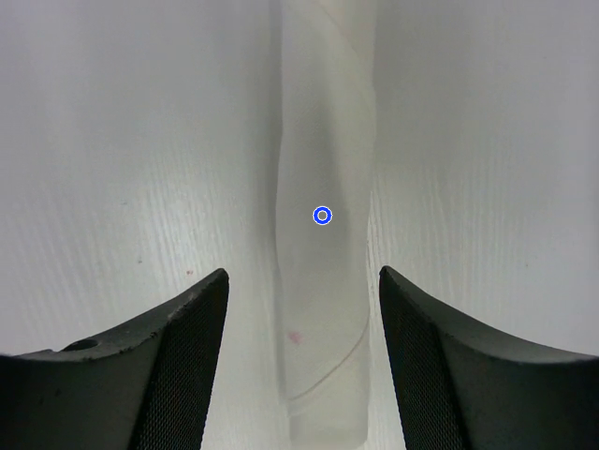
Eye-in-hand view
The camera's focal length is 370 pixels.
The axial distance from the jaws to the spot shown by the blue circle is 2 inches.
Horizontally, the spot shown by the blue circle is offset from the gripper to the right.
